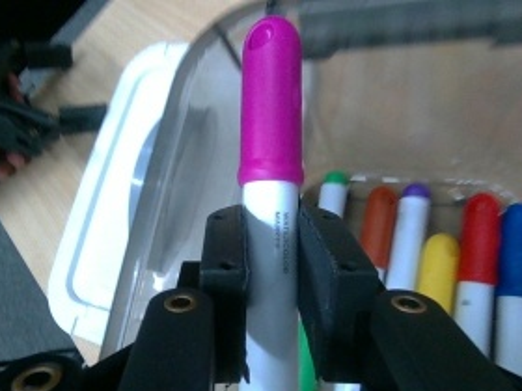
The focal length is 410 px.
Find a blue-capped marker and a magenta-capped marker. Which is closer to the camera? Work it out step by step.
Blue-capped marker: at (517, 269), depth ≈ 19.0 cm
Magenta-capped marker: at (271, 162), depth ≈ 10.2 cm
Depths: 10.2 < 19.0
Answer: magenta-capped marker
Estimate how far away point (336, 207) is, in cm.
23.3
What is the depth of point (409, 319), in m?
0.07
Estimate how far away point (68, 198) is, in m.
0.34
